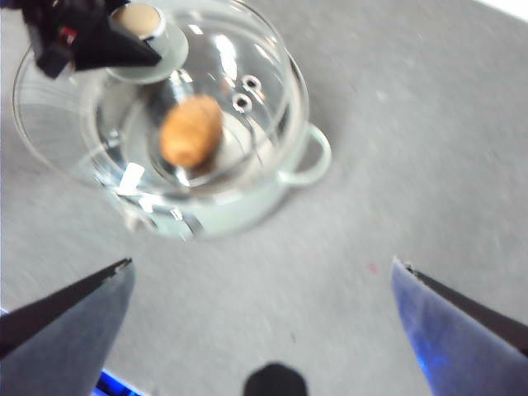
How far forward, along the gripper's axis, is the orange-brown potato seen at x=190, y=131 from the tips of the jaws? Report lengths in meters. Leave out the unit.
0.293
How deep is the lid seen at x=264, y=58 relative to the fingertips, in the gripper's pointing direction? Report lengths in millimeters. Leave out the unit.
343
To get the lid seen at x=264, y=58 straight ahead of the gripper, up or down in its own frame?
up
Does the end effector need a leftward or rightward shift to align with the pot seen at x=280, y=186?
right
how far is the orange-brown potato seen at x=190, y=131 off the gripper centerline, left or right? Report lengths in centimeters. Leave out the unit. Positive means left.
8.7
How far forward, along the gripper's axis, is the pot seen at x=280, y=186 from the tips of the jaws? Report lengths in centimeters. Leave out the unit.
27.3
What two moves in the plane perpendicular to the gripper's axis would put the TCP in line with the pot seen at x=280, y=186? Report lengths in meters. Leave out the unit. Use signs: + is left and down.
[-0.012, 0.066]
